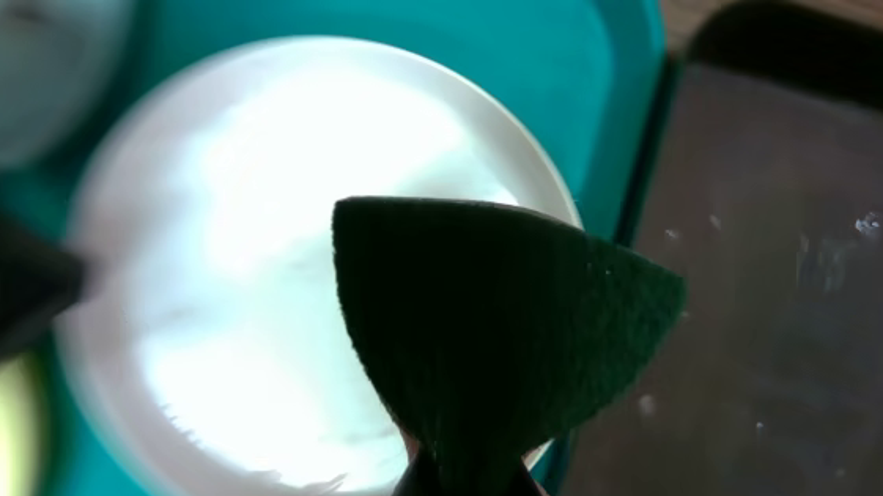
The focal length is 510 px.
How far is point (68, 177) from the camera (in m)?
0.190
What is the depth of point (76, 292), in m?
0.165
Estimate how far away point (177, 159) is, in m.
0.189
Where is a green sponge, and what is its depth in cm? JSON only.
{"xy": [509, 314], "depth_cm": 8.0}
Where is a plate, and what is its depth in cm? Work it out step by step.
Location: (229, 402)
Edges: (138, 478), (425, 60)
Size in the image = √((425 - 138)² + (478 - 60)²) = 507 px
Real size ≈ 20.0 cm
Distance = focal length · real size / size in the image = 510 · 20.0 / 507 = 20.1 cm
